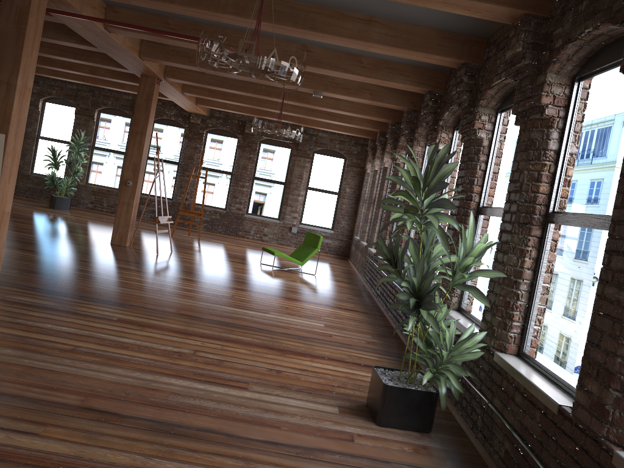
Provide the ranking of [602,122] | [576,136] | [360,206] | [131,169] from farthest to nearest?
[360,206] → [131,169] → [576,136] → [602,122]

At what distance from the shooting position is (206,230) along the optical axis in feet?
47.8

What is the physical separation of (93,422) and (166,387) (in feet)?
2.40

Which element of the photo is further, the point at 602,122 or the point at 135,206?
the point at 135,206

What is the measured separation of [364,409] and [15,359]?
8.44 ft

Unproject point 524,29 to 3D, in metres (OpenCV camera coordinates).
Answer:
(1.54, -1.30, 3.91)

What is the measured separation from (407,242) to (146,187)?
39.1 ft

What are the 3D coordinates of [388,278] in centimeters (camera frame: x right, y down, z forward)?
(57, 52, 404)

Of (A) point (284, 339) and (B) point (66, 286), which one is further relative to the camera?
(B) point (66, 286)

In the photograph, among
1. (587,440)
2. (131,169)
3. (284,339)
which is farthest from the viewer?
(131,169)

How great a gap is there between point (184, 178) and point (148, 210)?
1277 mm

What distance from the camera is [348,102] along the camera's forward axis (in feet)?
31.9

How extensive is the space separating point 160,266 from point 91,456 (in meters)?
5.80

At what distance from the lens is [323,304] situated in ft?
25.9

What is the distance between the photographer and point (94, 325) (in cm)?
495

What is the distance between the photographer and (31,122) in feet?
47.3

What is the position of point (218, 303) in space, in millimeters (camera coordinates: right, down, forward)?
(-1167, 1175, 6737)

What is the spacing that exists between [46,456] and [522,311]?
3.09 metres

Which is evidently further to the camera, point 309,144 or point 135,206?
point 309,144

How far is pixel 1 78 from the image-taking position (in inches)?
208

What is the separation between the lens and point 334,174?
48.5ft

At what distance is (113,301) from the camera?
5891 millimetres

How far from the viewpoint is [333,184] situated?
582 inches
